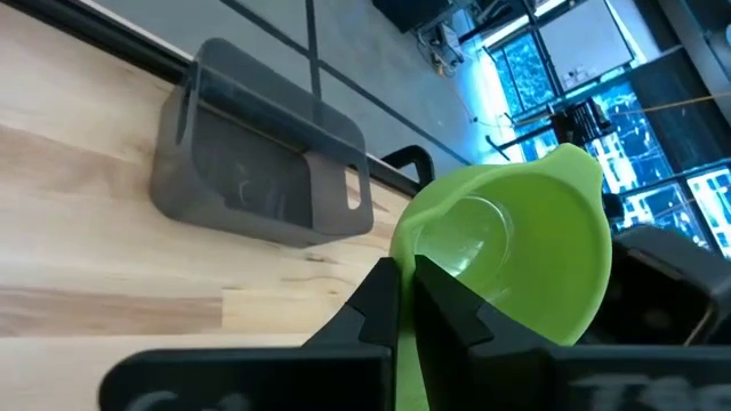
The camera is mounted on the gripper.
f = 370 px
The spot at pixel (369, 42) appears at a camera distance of 2.725 metres.
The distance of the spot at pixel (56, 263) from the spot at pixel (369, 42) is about 2.802 metres.
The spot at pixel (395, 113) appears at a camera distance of 2.667 metres.
